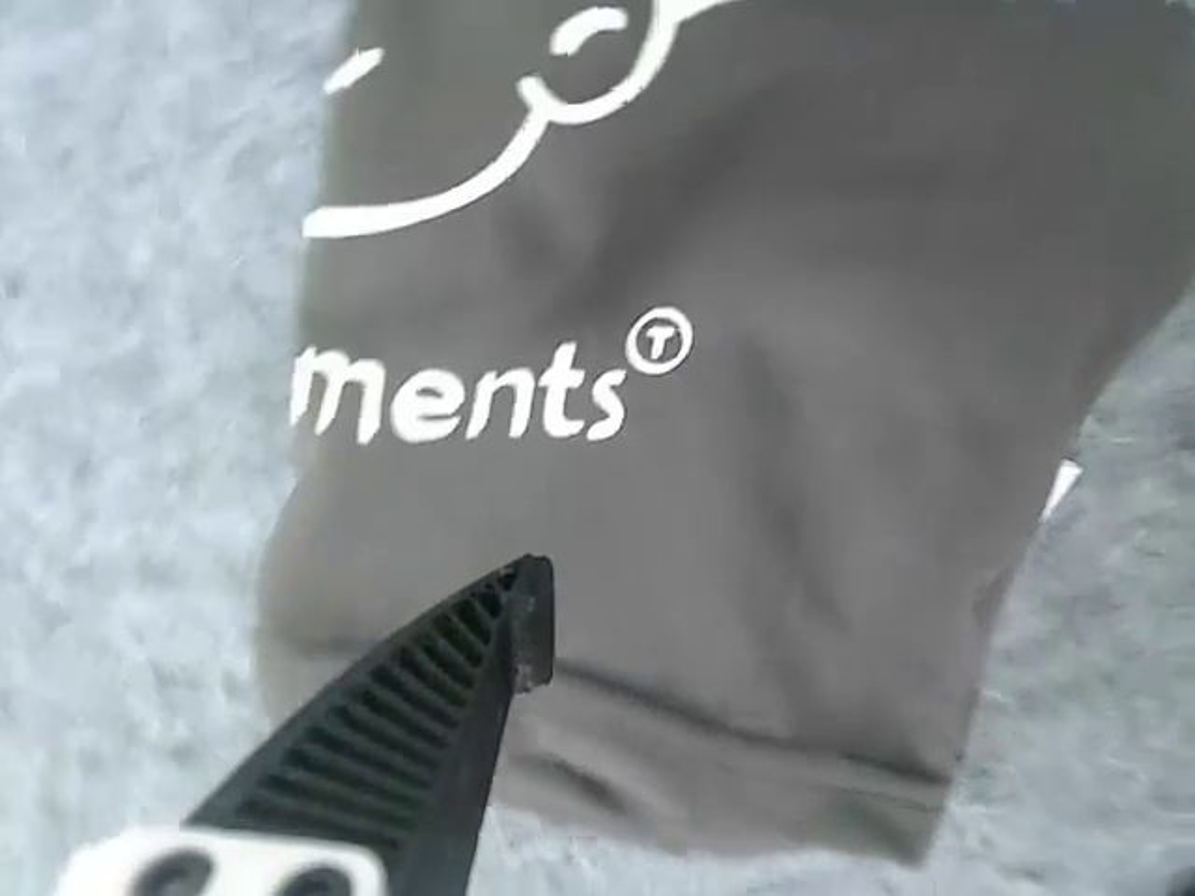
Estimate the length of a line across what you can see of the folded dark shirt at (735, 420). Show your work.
Physical span ≈ 16.2 cm
Opposite edges: (298, 405), (1076, 432)
Span in pixels = sqrt((1076 - 298)^2 + (432 - 405)^2) = 778 px
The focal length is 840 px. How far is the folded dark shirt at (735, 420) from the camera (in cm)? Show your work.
Distance from the camera = focal length * physical span / span in pixels = 840 * 16.2 / 778 = 17.5 cm
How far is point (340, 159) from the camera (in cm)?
17.0
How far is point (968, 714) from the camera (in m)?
0.19
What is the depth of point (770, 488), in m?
0.17
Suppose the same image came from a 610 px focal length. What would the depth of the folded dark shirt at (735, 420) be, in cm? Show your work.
Distance from the camera = focal length * physical span / span in pixels = 610 * 16.2 / 778 = 12.7 cm
